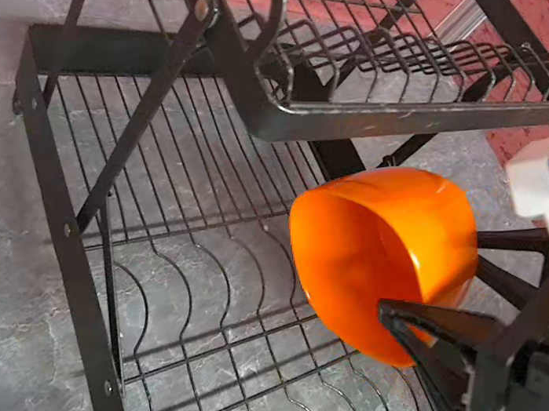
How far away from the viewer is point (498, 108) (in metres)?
0.280

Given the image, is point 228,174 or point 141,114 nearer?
point 141,114

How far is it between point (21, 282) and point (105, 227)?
99 mm

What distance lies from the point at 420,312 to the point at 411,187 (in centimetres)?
7.0

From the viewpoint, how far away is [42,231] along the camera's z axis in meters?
0.378

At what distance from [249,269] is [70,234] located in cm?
16.0

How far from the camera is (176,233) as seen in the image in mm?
408

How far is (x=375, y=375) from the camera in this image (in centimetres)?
47.7

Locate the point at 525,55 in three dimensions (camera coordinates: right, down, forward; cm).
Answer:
(16.9, -9.6, 37.0)

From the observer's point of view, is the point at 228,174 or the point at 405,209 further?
the point at 228,174

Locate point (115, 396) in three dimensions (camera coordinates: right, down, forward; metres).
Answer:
(-0.089, 0.098, 0.291)

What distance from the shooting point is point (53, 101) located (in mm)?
431

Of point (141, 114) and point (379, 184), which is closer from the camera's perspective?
point (141, 114)

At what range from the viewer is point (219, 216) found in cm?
45.6

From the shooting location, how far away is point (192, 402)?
1.238 feet

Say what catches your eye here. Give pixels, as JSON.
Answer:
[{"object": "orange bowl", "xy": [379, 268]}]

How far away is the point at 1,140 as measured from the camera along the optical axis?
15.49 inches

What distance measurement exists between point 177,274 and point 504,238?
23.0 cm
